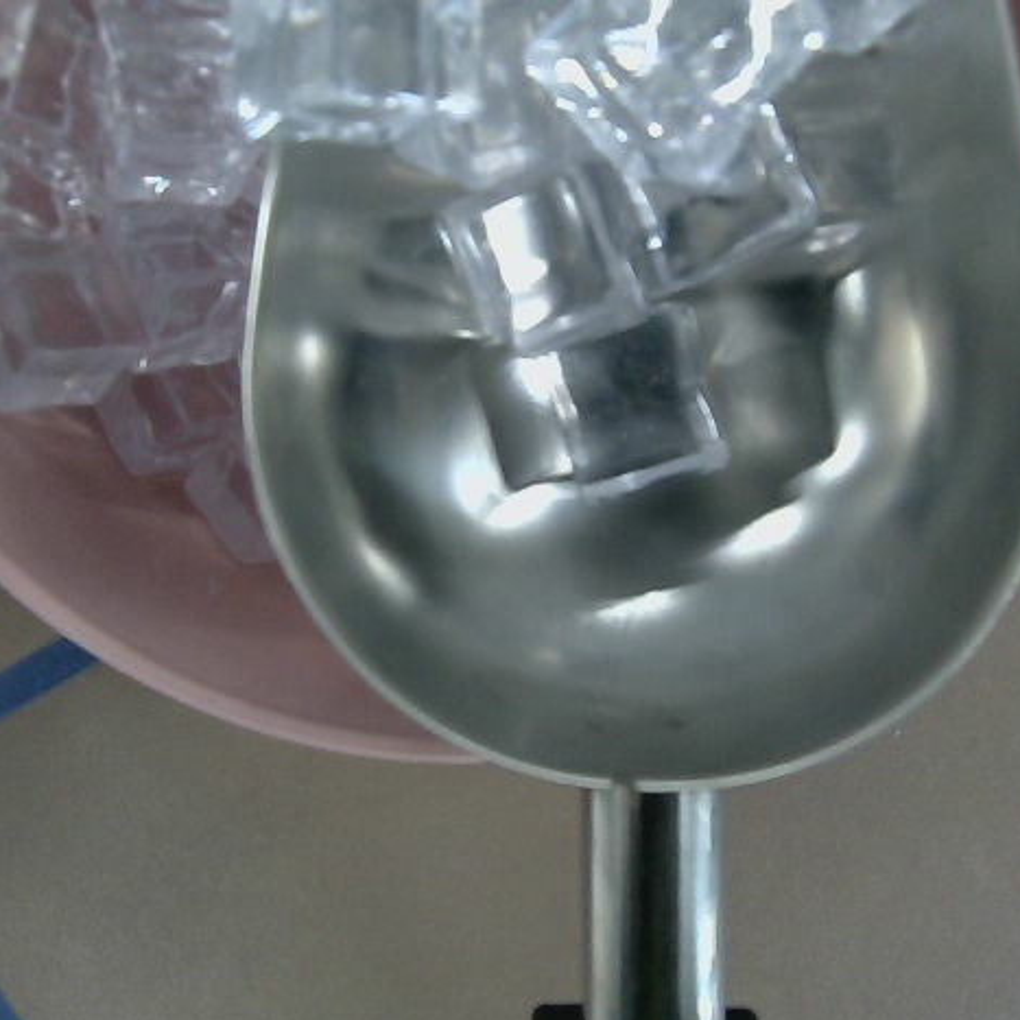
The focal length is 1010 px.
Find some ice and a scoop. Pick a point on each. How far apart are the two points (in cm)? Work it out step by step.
Ice: pixel (350, 70), depth ≈ 12.9 cm
Scoop: pixel (684, 634), depth ≈ 12.8 cm
Offset across the image ≈ 8.4 cm
Depth offset = 12.9 - 12.8 = 0.1 cm
Straight-line distance = sqrt(offset across the image^2 + depth offset^2) = sqrt(8.4^2 + 0.1^2) = 8.4 cm
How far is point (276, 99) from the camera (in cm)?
12.7
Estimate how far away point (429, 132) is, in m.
0.136
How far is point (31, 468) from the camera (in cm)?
17.0
